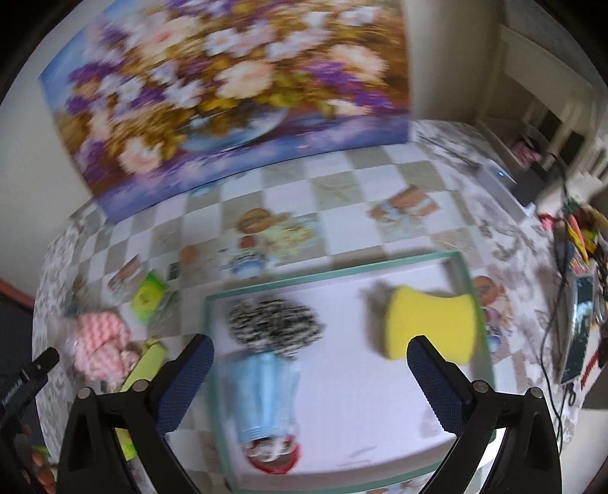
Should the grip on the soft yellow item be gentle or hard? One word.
Gentle
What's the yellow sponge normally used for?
Washing and wiping surfaces
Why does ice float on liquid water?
Ice is less dense than liquid water because its molecules form a more open structure when frozen.
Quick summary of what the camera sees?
A gripper is over a table with a checkered cover, where a shallow tray holds a few household items and a flower painting stands behind.
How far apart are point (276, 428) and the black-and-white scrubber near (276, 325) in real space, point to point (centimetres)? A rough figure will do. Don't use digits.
Ten centimetres
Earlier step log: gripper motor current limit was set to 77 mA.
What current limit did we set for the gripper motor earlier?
The gripper motor current limit was set to 77 mA.
